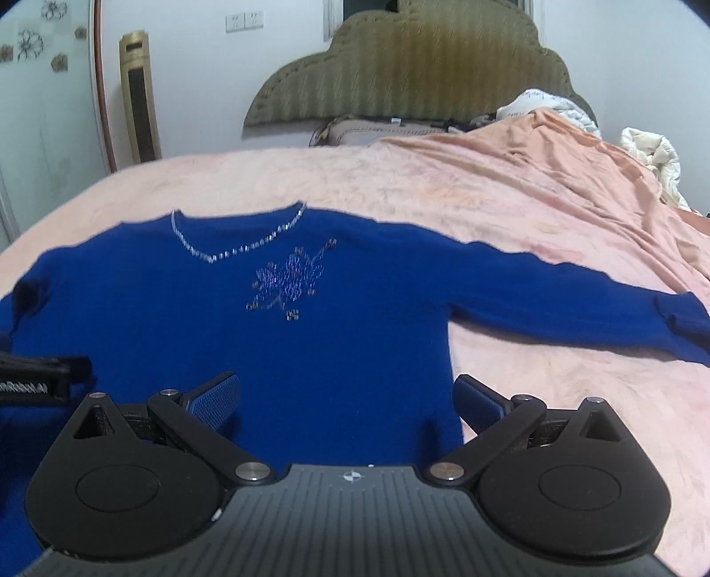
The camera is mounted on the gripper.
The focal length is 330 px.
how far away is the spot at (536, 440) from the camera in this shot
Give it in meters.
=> 0.08 m
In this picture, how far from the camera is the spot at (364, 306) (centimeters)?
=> 23 cm
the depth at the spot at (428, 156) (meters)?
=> 0.61 m
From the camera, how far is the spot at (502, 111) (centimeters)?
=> 75 cm
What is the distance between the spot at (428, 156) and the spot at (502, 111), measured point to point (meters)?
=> 0.39 m
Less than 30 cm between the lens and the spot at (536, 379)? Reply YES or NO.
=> YES
